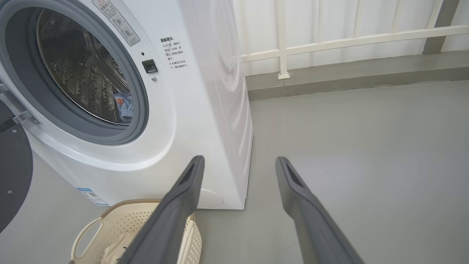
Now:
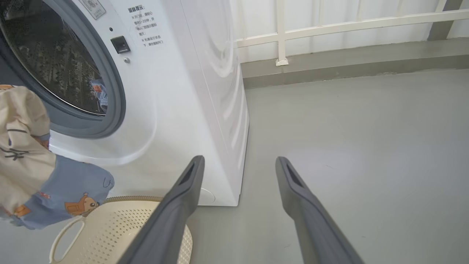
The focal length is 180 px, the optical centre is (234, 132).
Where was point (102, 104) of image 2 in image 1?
[123, 115]
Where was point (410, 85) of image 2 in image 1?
[406, 97]
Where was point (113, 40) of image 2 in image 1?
[143, 62]
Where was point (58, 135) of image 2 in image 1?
[82, 142]
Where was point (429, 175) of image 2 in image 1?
[423, 181]
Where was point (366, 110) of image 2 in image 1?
[364, 121]
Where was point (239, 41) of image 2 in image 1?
[244, 57]
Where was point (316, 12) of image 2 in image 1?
[315, 30]
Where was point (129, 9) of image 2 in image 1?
[161, 40]
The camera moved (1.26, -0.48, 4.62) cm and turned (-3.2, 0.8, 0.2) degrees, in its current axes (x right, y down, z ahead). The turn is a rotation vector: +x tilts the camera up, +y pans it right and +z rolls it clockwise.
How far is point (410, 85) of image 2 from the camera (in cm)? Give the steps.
Same point in image 1: (406, 97)
Lens distortion: too large to triangulate
Estimated depth ~ 74.0 cm
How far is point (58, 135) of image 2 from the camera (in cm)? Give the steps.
Same point in image 1: (82, 142)
Lens distortion: too large to triangulate
Estimated depth ~ 41.5 cm
